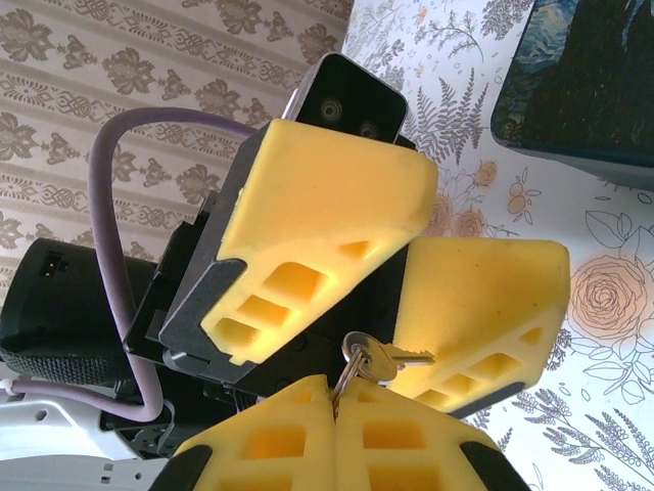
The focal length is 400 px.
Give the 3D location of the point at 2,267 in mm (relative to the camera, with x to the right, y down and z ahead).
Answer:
(-507, 34, 611)

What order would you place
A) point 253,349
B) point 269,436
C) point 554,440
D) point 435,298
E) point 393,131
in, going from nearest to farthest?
point 269,436 → point 253,349 → point 435,298 → point 393,131 → point 554,440

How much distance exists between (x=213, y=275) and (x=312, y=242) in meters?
0.02

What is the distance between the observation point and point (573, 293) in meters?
0.20

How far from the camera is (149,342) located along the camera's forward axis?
0.394 feet

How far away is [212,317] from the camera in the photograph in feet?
0.28

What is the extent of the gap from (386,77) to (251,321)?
1.392 feet

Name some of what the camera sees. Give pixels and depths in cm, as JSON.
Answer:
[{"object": "tin", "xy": [577, 83], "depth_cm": 13.5}, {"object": "key", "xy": [399, 358], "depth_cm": 10.2}]

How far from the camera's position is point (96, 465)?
36.4cm

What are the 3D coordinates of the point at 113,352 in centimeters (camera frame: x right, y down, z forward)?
(-9.4, 4.7, 17.3)

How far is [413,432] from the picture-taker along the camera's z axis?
2.77 inches

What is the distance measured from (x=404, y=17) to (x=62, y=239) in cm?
59.4

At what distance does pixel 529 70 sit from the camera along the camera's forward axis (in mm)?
156

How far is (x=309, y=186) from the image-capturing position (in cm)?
7.1

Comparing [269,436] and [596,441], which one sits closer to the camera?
[269,436]

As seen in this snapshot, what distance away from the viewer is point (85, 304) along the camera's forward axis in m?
0.17

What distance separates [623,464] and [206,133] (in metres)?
0.66

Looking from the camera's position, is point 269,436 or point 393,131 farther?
point 393,131
